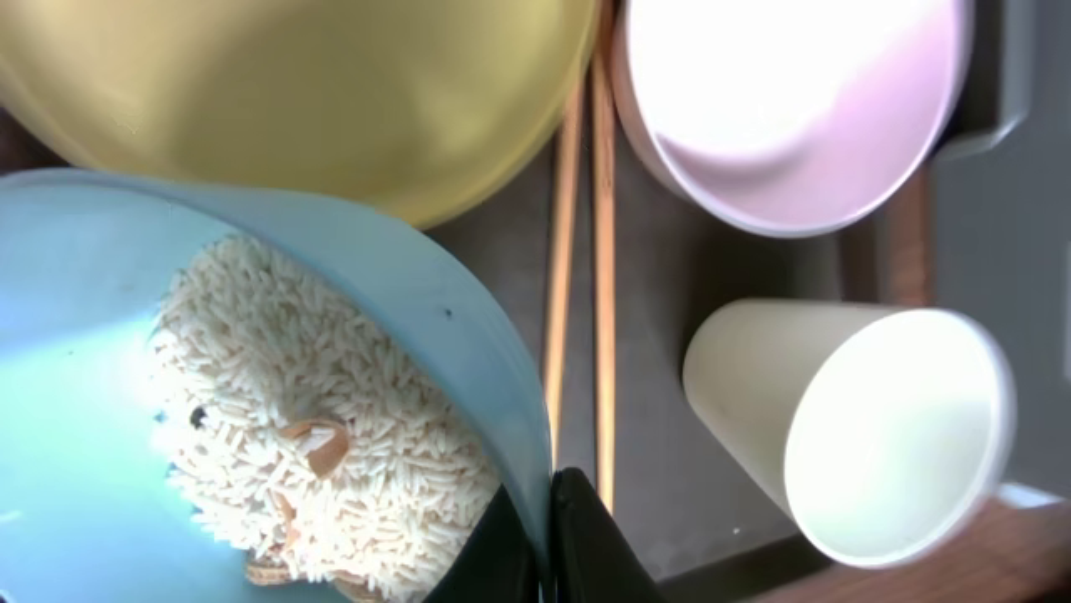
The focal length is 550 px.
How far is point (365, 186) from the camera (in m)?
0.192
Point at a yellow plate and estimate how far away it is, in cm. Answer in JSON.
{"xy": [302, 84], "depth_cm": 18.3}
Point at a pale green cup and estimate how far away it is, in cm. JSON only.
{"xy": [854, 426], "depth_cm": 16.9}
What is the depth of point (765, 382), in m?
0.167
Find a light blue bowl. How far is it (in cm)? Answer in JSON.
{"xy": [76, 319], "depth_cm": 11.2}
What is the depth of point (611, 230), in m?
0.210
